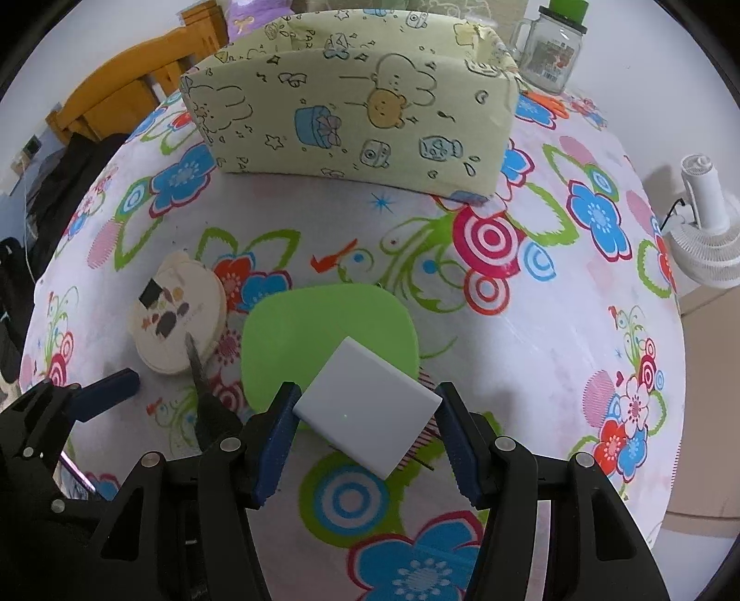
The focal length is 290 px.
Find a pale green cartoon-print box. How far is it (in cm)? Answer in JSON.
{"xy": [402, 99], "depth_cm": 10.6}
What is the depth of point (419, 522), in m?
0.116
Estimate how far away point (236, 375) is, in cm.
14.2
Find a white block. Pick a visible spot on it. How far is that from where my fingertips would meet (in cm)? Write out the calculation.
Where the fingertips would meet: pixel (370, 394), depth ≈ 12.9 cm
White block: pixel (360, 403), depth ≈ 10.0 cm
Forward = object depth - fingertip depth = 10.0 - 12.9 = -2.9 cm
Right of the fingertips ≈ -0.4 cm
Down from the fingertips ≈ -0.5 cm
Total distance = √(forward² + right² + down²) = √((-2.9)² + (-0.4)² + (-0.5)²) = 3.0 cm
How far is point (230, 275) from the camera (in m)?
0.161
